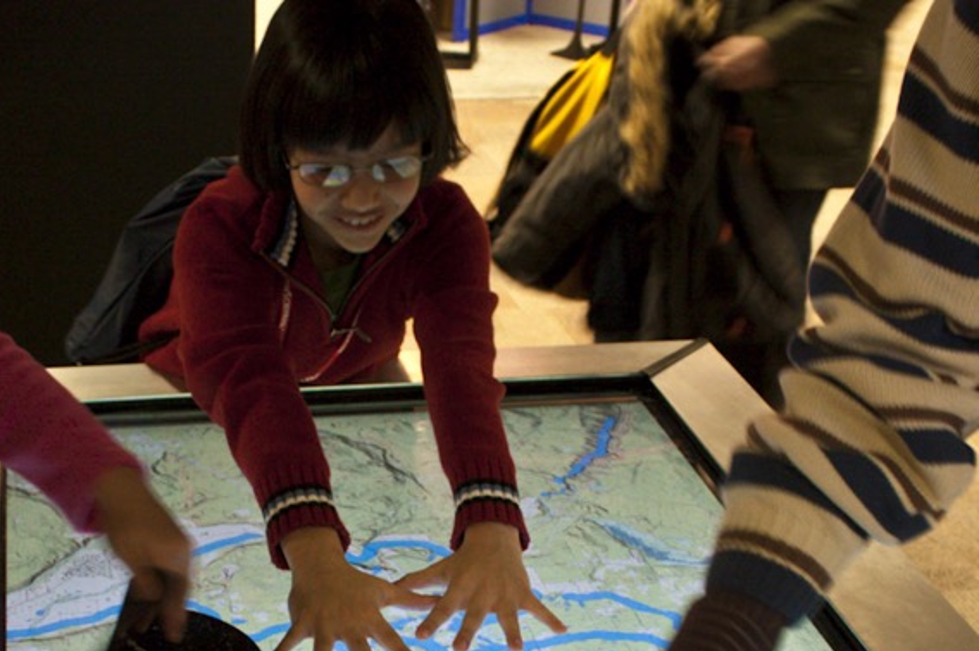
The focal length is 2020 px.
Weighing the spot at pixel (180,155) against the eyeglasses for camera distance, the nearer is the eyeglasses.
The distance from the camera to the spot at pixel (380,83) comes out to 1.8 m.
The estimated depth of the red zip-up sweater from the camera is 2.0 m.
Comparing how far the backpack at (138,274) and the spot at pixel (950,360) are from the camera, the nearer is the spot at pixel (950,360).
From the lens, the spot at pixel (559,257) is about 2.7 m away.
